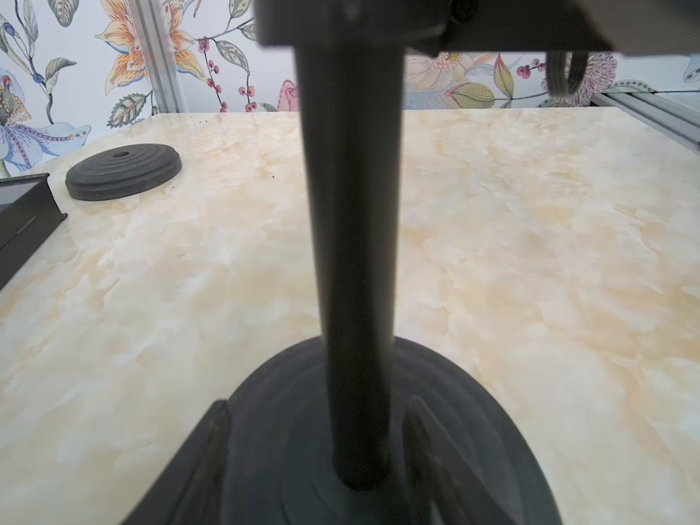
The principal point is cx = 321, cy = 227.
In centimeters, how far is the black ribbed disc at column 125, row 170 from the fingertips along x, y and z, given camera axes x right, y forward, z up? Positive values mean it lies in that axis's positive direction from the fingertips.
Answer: [-18.8, 24.4, 9.9]
